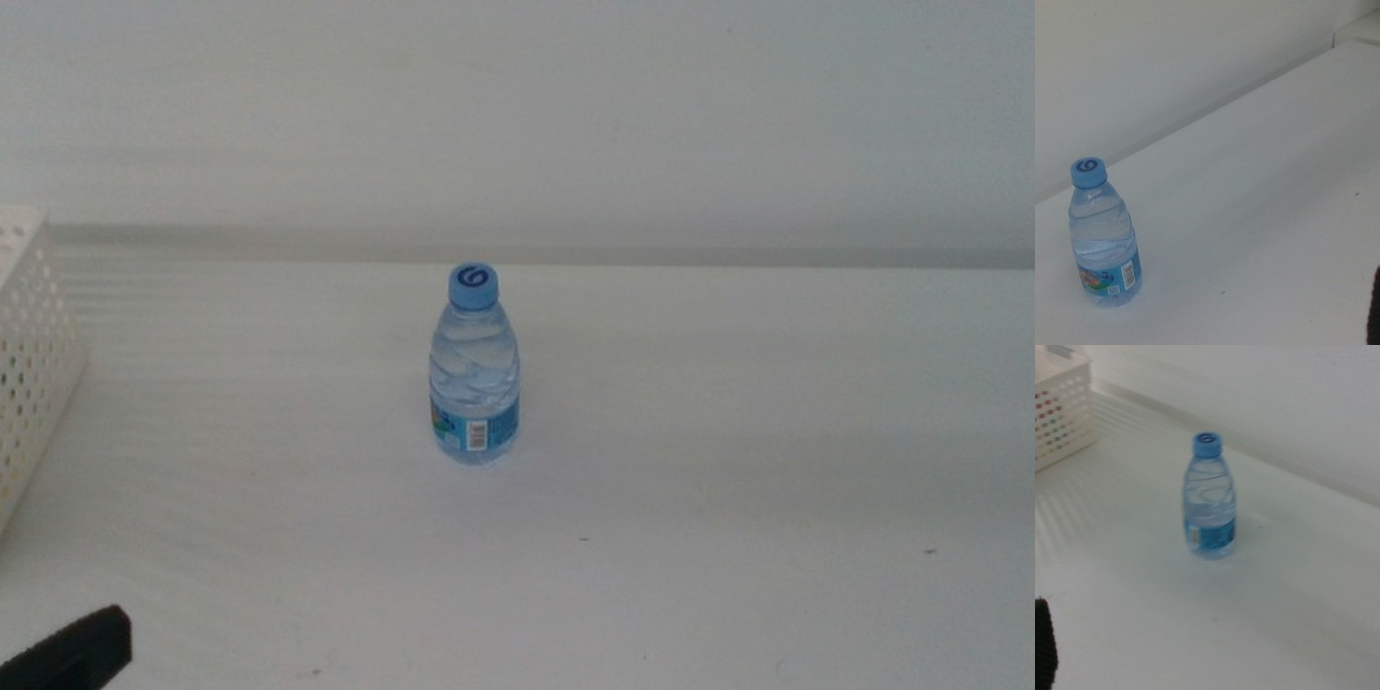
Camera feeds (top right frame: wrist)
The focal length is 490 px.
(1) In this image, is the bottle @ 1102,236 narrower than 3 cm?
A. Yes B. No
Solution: B
